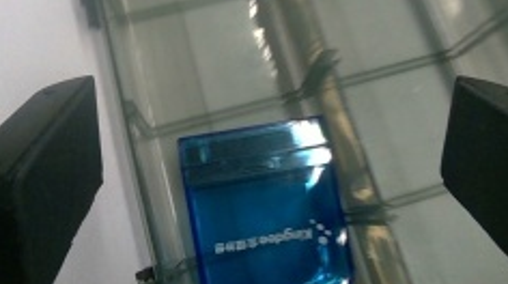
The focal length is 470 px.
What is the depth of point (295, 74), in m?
0.183
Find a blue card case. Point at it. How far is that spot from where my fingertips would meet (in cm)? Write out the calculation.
Where the fingertips would meet: at (264, 110), depth ~ 11.2 cm
Blue card case: at (265, 218), depth ~ 14.4 cm
Ahead = object depth - fingertip depth = 14.4 - 11.2 = 3.2 cm
Right of the fingertips ~ 0.3 cm
Down from the fingertips ~ 3.5 cm
Total distance = sqrt(ahead**2 + right**2 + down**2) = sqrt(3.2**2 + 0.3**2 + 3.5**2) = 4.8 cm
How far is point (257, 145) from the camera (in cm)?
15.3
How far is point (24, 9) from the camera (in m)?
0.191
